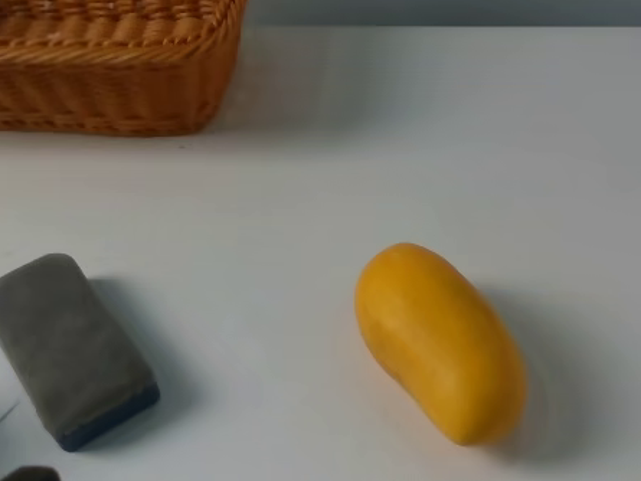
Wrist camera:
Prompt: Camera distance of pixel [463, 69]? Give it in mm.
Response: Its depth is about 615 millimeters.

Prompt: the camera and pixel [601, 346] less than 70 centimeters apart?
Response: yes

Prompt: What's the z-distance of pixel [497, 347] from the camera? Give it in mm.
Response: Estimated at 377 millimeters.

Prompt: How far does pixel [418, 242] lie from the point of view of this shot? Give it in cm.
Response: Pixel [418, 242] sits about 50.3 centimeters away.

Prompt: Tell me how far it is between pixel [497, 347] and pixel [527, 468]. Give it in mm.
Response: 63 millimeters

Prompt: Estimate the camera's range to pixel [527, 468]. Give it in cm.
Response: Roughly 39.5 centimeters from the viewpoint.

